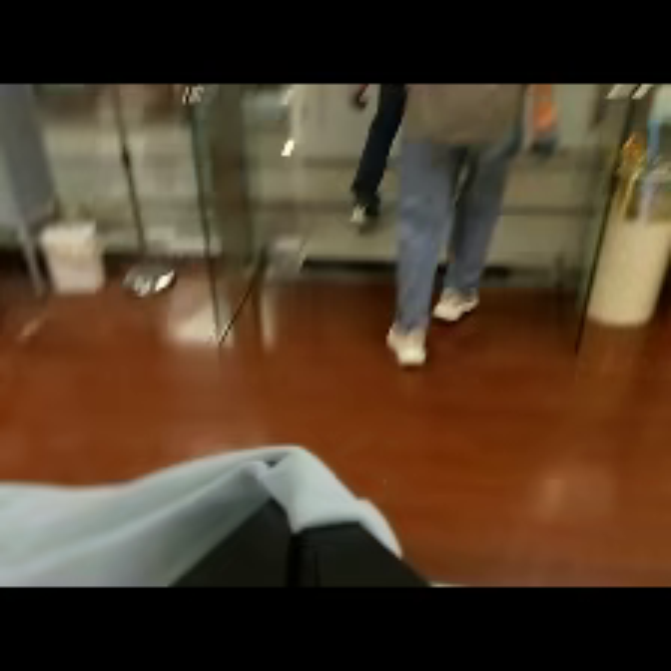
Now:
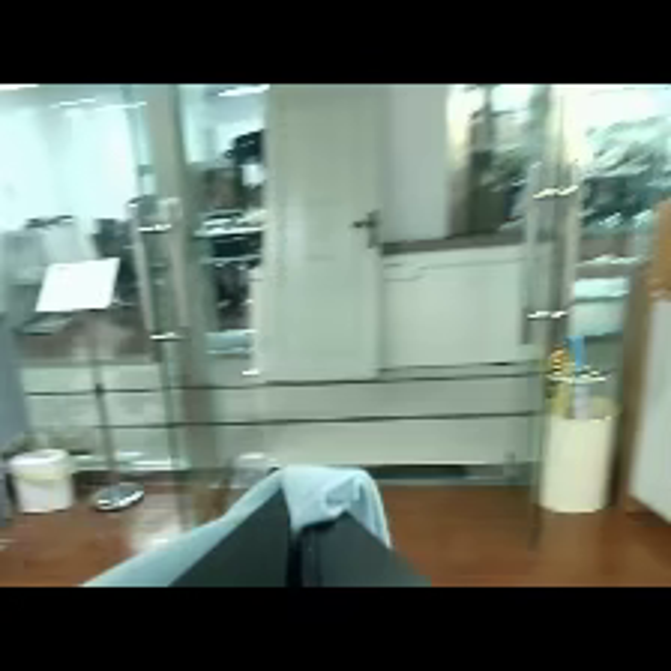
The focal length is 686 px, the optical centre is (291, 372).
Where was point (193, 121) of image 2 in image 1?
out of view
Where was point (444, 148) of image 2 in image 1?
out of view
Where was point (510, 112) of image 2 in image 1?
out of view
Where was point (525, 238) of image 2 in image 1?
out of view
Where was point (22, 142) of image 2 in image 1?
out of view
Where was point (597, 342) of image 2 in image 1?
out of view
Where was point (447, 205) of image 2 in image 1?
out of view
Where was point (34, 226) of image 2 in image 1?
out of view
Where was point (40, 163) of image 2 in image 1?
out of view
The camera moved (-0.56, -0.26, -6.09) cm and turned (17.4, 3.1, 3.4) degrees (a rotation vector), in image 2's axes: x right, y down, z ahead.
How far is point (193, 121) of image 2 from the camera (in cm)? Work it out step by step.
In image 1: out of view, so can't triangulate
Depth ≈ 143.5 cm
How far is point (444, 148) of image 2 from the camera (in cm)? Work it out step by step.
In image 1: out of view, so can't triangulate
Depth ≈ 135.5 cm
